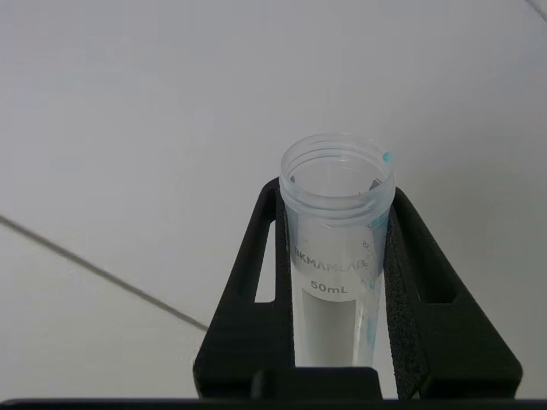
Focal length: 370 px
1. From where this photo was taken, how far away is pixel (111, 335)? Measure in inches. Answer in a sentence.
From the viewpoint of this photo, pixel (111, 335) is 12.4 in away.
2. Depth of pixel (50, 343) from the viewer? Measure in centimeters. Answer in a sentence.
In this image, the depth of pixel (50, 343) is roughly 31.4 cm.
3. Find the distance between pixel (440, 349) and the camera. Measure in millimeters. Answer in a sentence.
The distance from the camera to pixel (440, 349) is 65 mm.
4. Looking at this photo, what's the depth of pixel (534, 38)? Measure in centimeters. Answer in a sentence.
Looking through the camera, pixel (534, 38) is about 32.8 cm away.
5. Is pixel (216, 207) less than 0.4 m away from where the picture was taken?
Yep.
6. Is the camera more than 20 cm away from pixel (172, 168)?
Yep.
